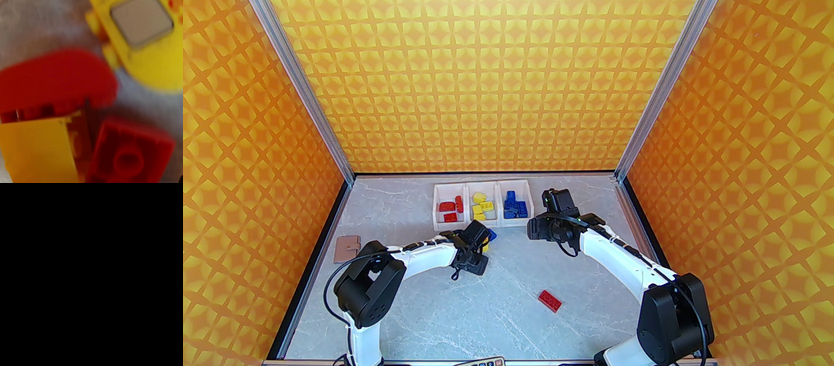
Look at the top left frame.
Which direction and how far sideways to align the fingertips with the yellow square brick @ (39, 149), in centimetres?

2.7 cm to the left, approximately.

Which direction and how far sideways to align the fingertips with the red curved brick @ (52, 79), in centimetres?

1.9 cm to the left, approximately.

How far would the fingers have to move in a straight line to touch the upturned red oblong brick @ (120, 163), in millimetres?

The upturned red oblong brick @ (120, 163) is 25 mm away.

